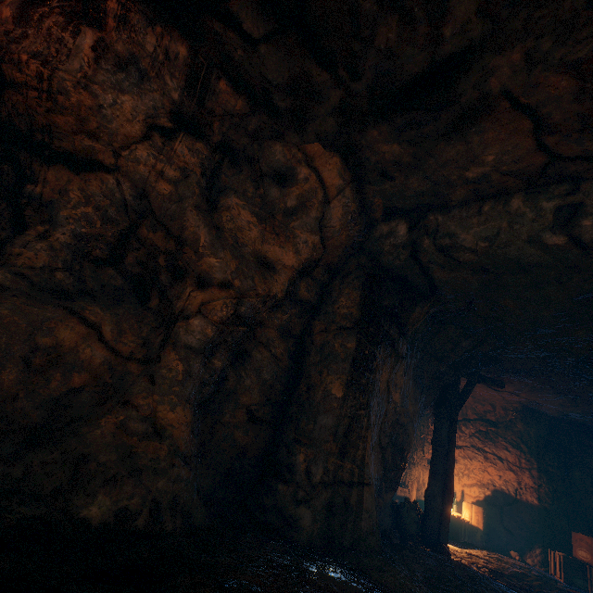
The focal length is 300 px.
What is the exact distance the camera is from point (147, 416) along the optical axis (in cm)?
310

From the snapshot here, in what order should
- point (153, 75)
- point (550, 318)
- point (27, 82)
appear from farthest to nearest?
point (550, 318)
point (153, 75)
point (27, 82)

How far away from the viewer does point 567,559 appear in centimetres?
782

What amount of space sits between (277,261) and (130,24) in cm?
330

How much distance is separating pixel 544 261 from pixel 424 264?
1658 mm

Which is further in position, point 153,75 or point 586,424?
point 586,424

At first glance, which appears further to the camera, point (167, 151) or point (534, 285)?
point (534, 285)

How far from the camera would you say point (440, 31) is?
2889mm

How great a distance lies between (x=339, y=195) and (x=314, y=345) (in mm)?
2537

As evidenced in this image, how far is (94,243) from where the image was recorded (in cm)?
406

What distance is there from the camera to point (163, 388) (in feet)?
11.1

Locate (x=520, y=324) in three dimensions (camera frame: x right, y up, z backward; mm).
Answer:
(4519, -571, -5988)

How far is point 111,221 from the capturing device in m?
4.01

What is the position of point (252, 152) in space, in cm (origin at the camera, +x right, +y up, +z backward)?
(-66, 217, -447)

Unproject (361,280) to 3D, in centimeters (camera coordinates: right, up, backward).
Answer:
(121, 30, -548)

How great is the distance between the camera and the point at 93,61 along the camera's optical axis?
3.10 metres

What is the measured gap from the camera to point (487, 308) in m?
5.89

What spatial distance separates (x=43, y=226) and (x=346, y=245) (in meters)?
4.44

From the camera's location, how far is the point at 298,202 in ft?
15.1

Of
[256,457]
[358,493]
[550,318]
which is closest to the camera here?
[358,493]

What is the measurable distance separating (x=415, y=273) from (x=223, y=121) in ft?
13.3

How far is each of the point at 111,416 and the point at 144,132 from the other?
3.36m

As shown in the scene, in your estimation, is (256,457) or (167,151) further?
(256,457)
